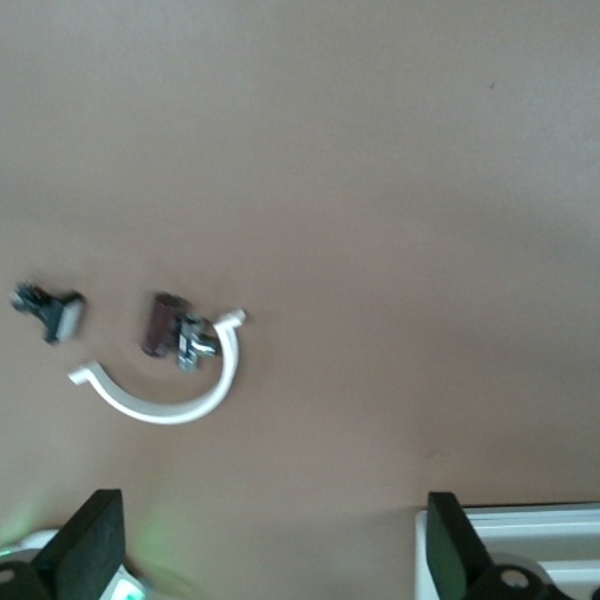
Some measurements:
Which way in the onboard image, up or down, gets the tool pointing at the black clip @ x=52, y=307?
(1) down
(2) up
(2)

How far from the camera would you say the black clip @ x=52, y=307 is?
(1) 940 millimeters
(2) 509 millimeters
(2)

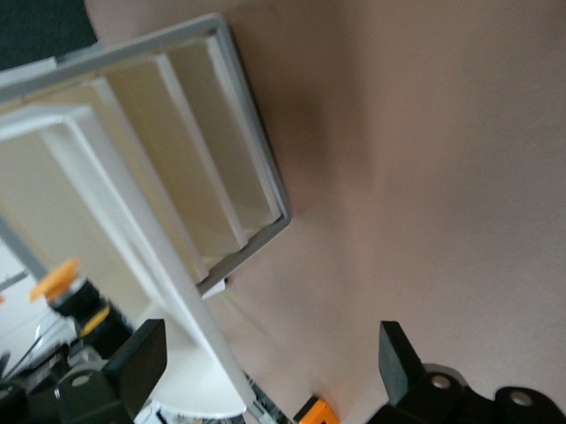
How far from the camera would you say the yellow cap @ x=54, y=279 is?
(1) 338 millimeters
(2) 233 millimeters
(1)

